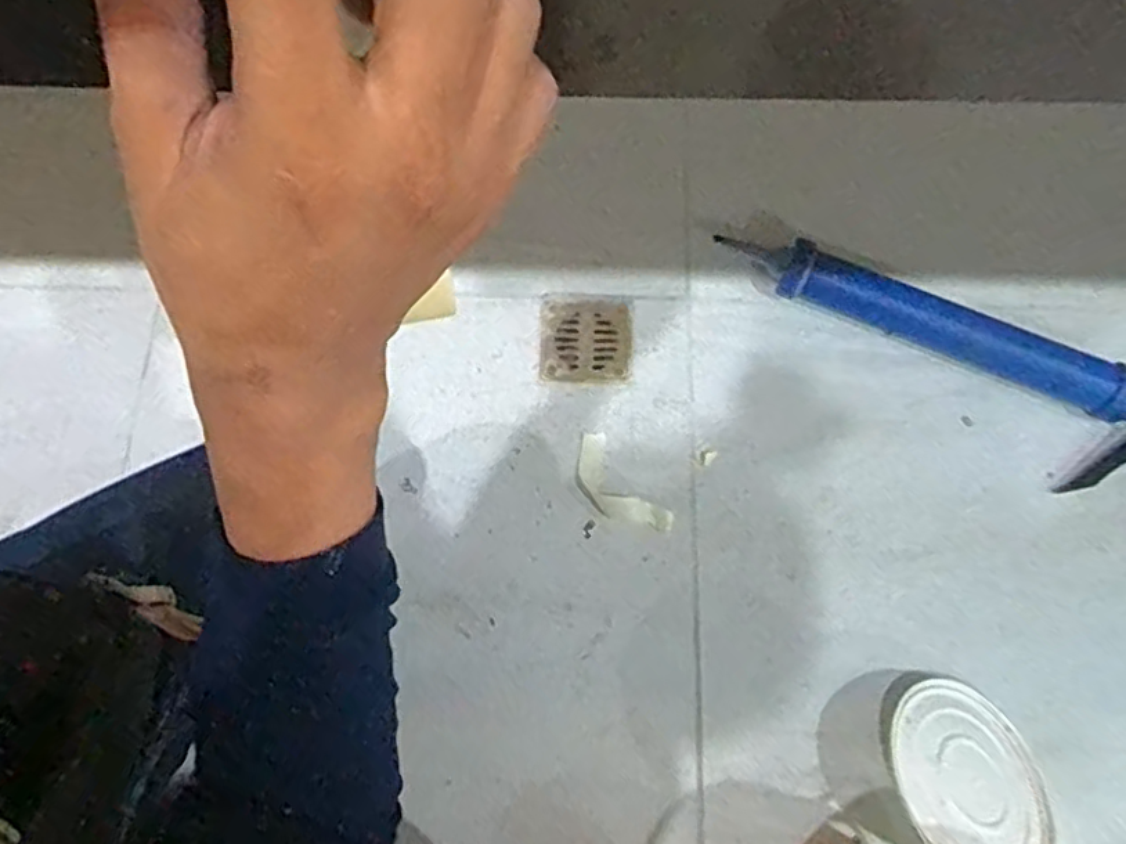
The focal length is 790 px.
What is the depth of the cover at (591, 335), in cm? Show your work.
Opposite edges: (540, 340), (632, 340)
Real size ~ 10.2 cm
Apparent size = 632 - 540 = 92 px
Depth = focal length * real size / apparent size = 790 * 10.2 / 92 = 87.6 cm
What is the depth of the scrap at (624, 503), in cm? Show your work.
Opposite edges: (582, 435), (666, 532)
Real size ~ 13.2 cm
Apparent size = sqrt((666 - 582)**2 + (532 - 435)**2) = 128 px
Depth = focal length * real size / apparent size = 790 * 13.2 / 128 = 81.5 cm
